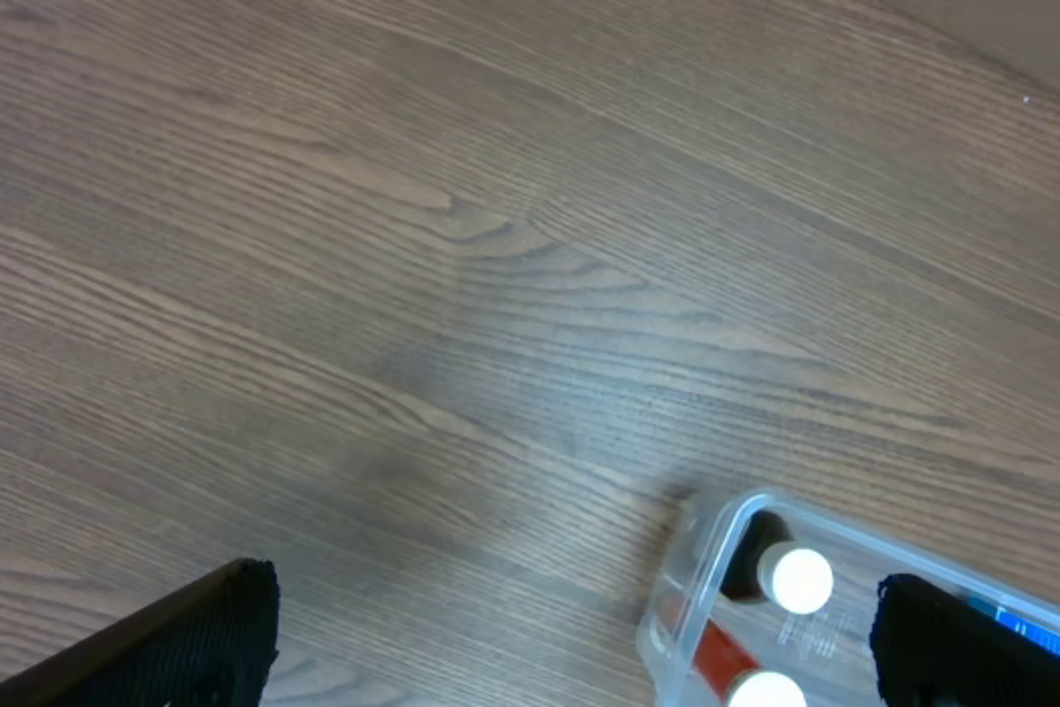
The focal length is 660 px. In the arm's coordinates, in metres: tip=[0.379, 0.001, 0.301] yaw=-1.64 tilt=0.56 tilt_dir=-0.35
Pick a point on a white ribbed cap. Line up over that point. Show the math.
White ribbed cap: pixel (798, 582)
Where the gripper would land: (487, 458)
Gap right in the picture ≈ 0.138 m
Gap up in the picture ≈ -0.050 m
Picture right, in the arm's axes = (cos(yaw), sin(yaw)) = (cos(-1.64), sin(-1.64)) = (-0.069, -0.998)
Picture up, in the arm's axes = (-sin(yaw), cos(yaw)) = (0.998, -0.069)
Move = gap right × picture right + gap up × picture up = 0.138 × (-0.069, -0.998) + (-0.050) × (0.998, -0.069) = (-0.059, -0.134) m
Target = tip + move = (0.379, 0.001) + (-0.059, -0.134) = (0.320, -0.133) m
Length of the move = √((-0.059)² + (-0.134)²) = 0.146 m
Lined up before moving (within 0.02 m)? 0.146 ≥ 0.02, so no
